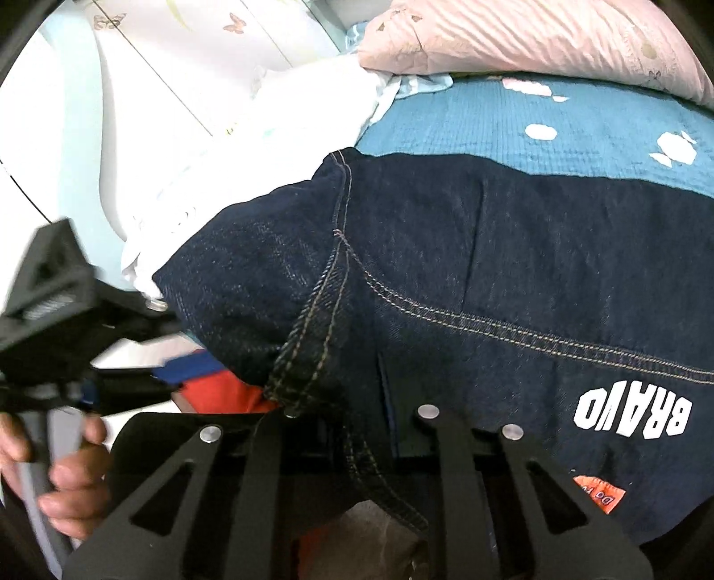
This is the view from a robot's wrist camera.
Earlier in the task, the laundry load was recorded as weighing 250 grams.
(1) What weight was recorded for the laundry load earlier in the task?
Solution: The recorded weight of the laundry load was 250 grams.
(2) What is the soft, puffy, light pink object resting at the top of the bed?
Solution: A pillow
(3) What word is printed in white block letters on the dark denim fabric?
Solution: The word "BRAVO" is printed on the denim fabric.
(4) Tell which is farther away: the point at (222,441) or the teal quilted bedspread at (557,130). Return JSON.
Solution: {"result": "teal quilted bedspread at (557,130)"}
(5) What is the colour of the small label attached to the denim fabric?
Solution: Orange-red
